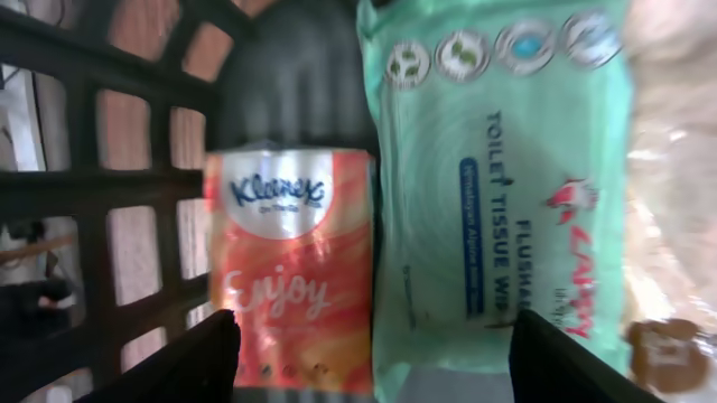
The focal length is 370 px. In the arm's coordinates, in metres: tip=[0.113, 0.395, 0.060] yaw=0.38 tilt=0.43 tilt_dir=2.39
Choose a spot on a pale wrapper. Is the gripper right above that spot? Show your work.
Pale wrapper: pixel (661, 347)
Going straight down, the gripper lands at: (365, 313)
Offset right in the picture ≈ 0.086 m
Offset up in the picture ≈ -0.009 m
Picture right, in the arm's axes = (cos(yaw), sin(yaw)) = (cos(0.38), sin(0.38)) = (0.929, 0.371)
Picture up, in the arm's axes = (-sin(yaw), cos(yaw)) = (-0.371, 0.929)
Move = offset right × picture right + offset up × picture up = 0.086 × (0.929, 0.371) + (-0.009) × (-0.371, 0.929) = (0.083, 0.024) m
Goal = tip + move = (0.113, 0.395) + (0.083, 0.024) = (0.196, 0.419) m
Distance to move = √(0.083² + 0.024²) = 0.086 m
Lined up (within 0.02 m)? 0.086 ≥ 0.02, so no
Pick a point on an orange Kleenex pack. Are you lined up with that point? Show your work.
Orange Kleenex pack: pixel (298, 269)
Going straight down, the gripper lands at: (365, 313)
Offset right in the picture ≈ -0.021 m
Offset up in the picture ≈ 0.013 m
Picture right, in the arm's axes = (cos(yaw), sin(yaw)) = (cos(0.38), sin(0.38)) = (0.929, 0.371)
Picture up, in the arm's axes = (-sin(yaw), cos(yaw)) = (-0.371, 0.929)
Move = offset right × picture right + offset up × picture up = -0.021 × (0.929, 0.371) + 0.013 × (-0.371, 0.929) = (-0.024, 0.004) m
Goal = tip + move = (0.113, 0.395) + (-0.024, 0.004) = (0.089, 0.399) m
Distance to move = √((-0.024)² + 0.004²) = 0.024 m
Lined up (within 0.02 m)? 0.024 ≥ 0.02, so no
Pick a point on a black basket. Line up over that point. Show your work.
Black basket: pixel (101, 191)
Going straight down, the gripper lands at: (365, 313)
Offset right in the picture ≈ -0.061 m
Offset up in the picture ≈ 0.036 m
Picture right, in the arm's axes = (cos(yaw), sin(yaw)) = (cos(0.38), sin(0.38)) = (0.929, 0.371)
Picture up, in the arm's axes = (-sin(yaw), cos(yaw)) = (-0.371, 0.929)
Move = offset right × picture right + offset up × picture up = -0.061 × (0.929, 0.371) + 0.036 × (-0.371, 0.929) = (-0.070, 0.011) m
Goal = tip + move = (0.113, 0.395) + (-0.070, 0.011) = (0.043, 0.406) m
Distance to move = √((-0.070)² + 0.011²) = 0.071 m
Lined up before the move (within 0.02 m)? 0.071 ≥ 0.02, so no
